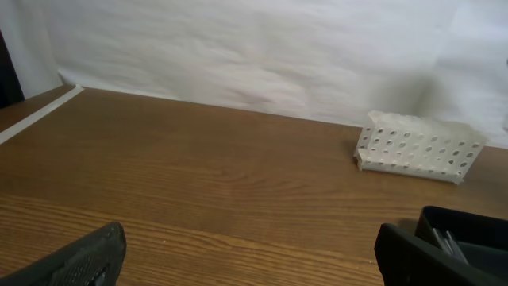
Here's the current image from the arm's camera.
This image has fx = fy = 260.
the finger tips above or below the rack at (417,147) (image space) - below
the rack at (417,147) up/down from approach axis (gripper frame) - 12.4 cm down
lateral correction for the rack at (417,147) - 26.4 cm right
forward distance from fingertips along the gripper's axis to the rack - 33.0 cm
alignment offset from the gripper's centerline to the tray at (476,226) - 27.5 cm right, 16.2 cm down
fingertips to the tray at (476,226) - 37.1 cm
